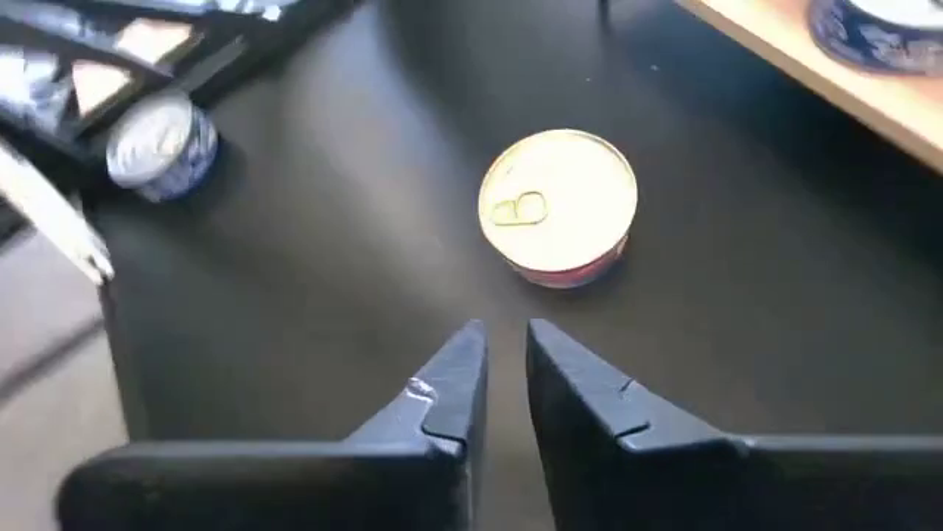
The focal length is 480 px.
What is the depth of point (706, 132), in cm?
30.9
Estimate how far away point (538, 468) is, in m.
0.262
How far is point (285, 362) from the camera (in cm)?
33.0
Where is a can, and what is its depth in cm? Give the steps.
Position in the image: (557, 196)
Endpoints: (506, 260), (616, 149)
Apparent size = √((616 - 506)² + (260 - 149)²) = 156 px
True size ≈ 8.9 cm
Distance = focal length × true size / apparent size = 480 × 8.9 / 156 = 27.4 cm
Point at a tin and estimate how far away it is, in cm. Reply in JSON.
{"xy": [878, 34], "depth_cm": 21.8}
